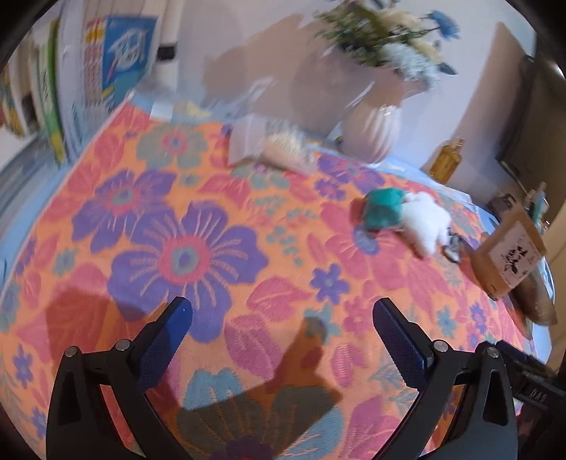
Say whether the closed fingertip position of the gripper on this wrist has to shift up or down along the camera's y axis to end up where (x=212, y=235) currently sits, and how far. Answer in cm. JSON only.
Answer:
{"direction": "up", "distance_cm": 3.5}

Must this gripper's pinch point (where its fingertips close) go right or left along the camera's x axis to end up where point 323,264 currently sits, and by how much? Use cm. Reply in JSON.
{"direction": "right", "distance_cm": 3.5}

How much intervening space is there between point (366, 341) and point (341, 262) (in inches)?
2.70

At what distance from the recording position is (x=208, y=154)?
233 mm

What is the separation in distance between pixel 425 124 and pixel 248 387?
53.6cm

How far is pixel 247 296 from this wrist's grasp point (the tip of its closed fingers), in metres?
0.022

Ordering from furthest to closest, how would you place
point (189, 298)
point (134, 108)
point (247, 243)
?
point (134, 108) > point (247, 243) > point (189, 298)

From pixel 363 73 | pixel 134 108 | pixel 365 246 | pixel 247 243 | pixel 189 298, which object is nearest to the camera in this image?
pixel 189 298

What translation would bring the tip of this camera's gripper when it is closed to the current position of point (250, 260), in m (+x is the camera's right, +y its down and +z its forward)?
(-0.021, -0.017, 0.025)

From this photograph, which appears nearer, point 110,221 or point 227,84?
point 110,221

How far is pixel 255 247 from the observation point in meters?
0.164

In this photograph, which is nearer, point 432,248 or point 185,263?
point 185,263

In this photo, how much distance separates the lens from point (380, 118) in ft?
0.859

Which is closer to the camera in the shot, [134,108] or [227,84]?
[134,108]

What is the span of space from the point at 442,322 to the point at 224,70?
1.555 ft

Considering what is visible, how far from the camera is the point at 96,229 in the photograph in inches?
5.26

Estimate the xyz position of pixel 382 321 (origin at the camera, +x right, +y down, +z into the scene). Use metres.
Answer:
(0.052, 0.043, 0.095)

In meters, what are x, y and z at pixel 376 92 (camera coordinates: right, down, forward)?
(0.144, -0.215, 0.251)

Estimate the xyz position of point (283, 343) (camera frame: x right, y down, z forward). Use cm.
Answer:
(0.2, 6.5, 12.1)

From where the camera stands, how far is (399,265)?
7.44 inches

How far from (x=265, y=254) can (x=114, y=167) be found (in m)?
0.198

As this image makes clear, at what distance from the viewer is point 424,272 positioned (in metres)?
0.191

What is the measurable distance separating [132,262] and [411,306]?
0.225 meters

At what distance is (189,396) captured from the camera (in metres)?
0.086

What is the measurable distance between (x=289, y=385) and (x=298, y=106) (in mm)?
412

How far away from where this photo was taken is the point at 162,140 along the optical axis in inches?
8.78

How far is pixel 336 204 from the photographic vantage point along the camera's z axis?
0.750 ft
